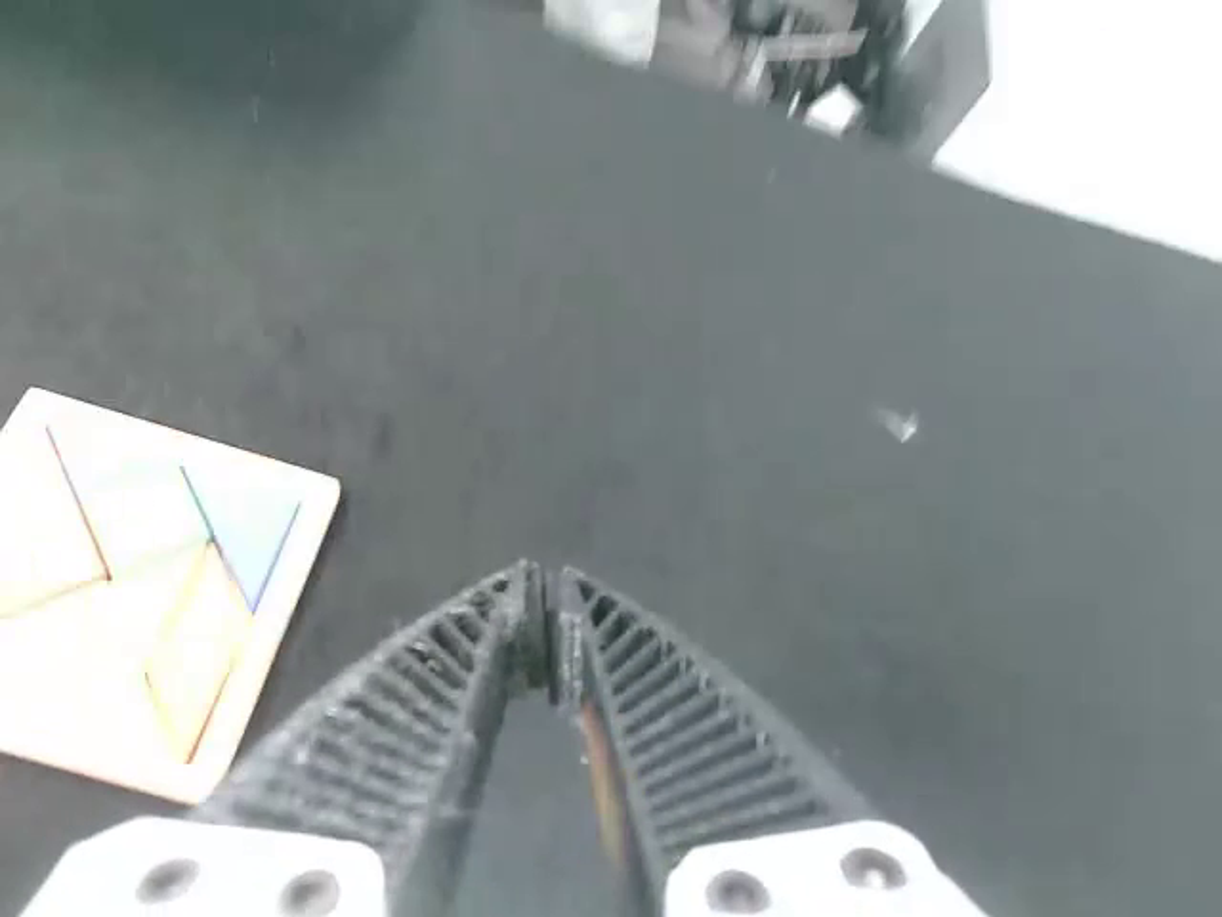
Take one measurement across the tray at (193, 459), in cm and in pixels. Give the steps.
True size ~ 12.3 cm
Edge pixels: (77, 772), (180, 429)
Apparent size = sqrt((180 - 77)**2 + (772 - 429)**2) = 358 px
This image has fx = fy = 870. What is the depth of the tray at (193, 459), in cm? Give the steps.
Depth = focal length * true size / apparent size = 870 * 12.3 / 358 = 29.9 cm
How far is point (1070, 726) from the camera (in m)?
0.36
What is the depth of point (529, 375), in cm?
37.4
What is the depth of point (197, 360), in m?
0.35
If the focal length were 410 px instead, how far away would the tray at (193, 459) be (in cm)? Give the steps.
Depth = focal length * true size / apparent size = 410 * 12.3 / 358 = 14.1 cm
